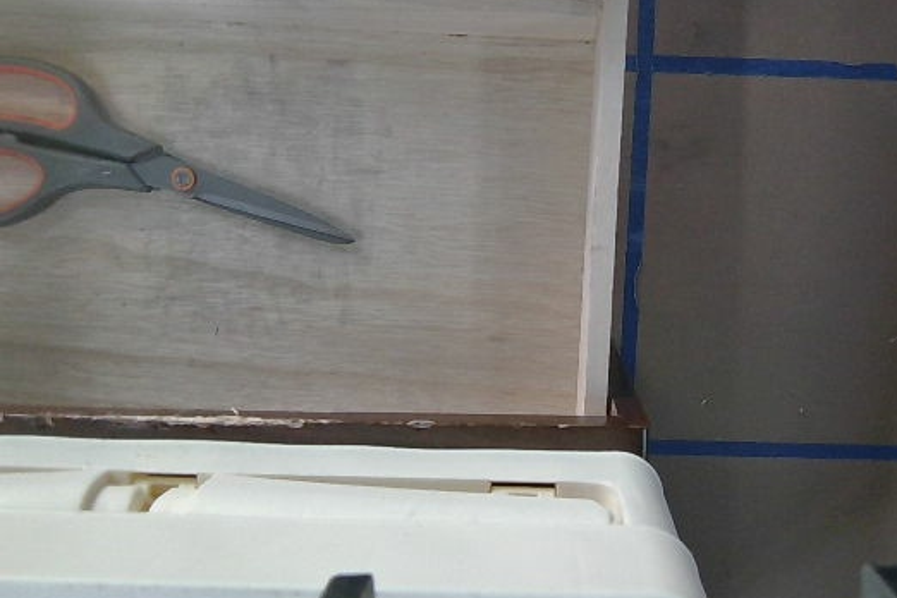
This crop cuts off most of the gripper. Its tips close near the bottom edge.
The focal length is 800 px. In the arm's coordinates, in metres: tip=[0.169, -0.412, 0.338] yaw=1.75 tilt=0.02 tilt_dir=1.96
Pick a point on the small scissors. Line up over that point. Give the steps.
Small scissors: at (62, 146)
Going straight down, the gripper lands at: (582, 422)
Error right in the image ≈ -0.225 m
Error up in the image ≈ 0.110 m
Image right, in the arm's axes = (cos(yaw), sin(yaw)) = (cos(1.75), sin(1.75)) = (-0.178, 0.984)
Image up, in the arm's axes = (-sin(yaw), cos(yaw)) = (-0.984, -0.178)
Move = error right * image right + error up * image up = -0.225 * (-0.178, 0.984) + 0.110 * (-0.984, -0.178) = (-0.068, -0.241) m
New position = tip + move = (0.169, -0.412) + (-0.068, -0.241) = (0.101, -0.653) m
Length of the move = sqrt((-0.068)^2 + (-0.241)^2) = 0.250 m
Lined up before moving (within 0.02 m)? 0.250 >= 0.02, so no
